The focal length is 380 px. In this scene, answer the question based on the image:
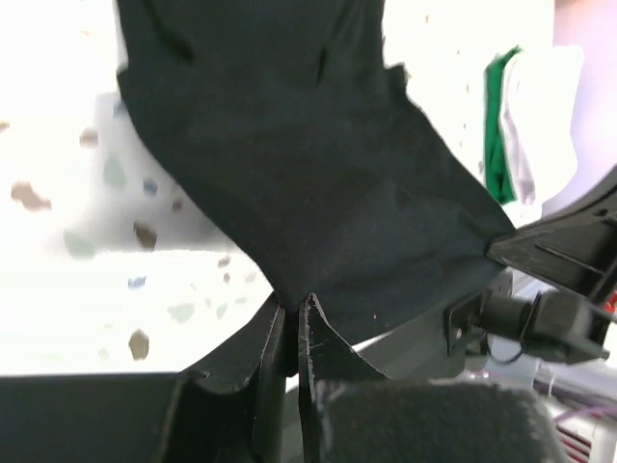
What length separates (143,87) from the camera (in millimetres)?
220

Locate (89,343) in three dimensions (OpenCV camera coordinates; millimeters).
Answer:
(-134, 65, 221)

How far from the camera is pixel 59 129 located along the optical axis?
0.651ft

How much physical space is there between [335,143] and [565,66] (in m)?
0.48

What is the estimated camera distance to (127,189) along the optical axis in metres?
0.23

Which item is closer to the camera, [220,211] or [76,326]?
[76,326]

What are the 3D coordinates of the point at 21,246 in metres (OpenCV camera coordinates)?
(-0.153, 0.006, 0.194)

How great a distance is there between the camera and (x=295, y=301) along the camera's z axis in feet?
0.42

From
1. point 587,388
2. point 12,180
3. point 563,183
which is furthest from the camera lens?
point 587,388

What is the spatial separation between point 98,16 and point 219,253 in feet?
0.52

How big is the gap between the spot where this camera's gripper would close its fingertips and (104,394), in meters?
0.12

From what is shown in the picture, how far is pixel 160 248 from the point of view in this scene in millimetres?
242

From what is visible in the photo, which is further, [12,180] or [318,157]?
[318,157]

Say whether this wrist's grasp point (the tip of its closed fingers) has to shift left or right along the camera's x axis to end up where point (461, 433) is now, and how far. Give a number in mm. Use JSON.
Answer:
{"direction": "right", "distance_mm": 20}

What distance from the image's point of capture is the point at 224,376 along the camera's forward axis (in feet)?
0.23

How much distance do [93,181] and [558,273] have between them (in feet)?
1.08

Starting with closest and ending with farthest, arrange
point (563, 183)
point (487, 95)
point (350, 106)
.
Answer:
point (350, 106), point (487, 95), point (563, 183)

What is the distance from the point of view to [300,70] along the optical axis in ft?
0.95

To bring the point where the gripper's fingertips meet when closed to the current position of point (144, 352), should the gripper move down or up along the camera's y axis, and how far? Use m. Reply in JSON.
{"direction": "down", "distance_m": 0.052}

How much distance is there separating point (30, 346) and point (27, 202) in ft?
0.26

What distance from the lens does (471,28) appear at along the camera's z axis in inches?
18.18

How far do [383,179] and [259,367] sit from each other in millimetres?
274

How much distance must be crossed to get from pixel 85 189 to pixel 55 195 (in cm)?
1.5

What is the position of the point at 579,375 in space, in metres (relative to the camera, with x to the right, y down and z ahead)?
(0.508, 0.270, 0.712)

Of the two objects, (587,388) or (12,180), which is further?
(587,388)

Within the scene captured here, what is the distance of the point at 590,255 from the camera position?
276mm

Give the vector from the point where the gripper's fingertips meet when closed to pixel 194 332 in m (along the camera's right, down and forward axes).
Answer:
(-0.077, 0.045, 0.117)
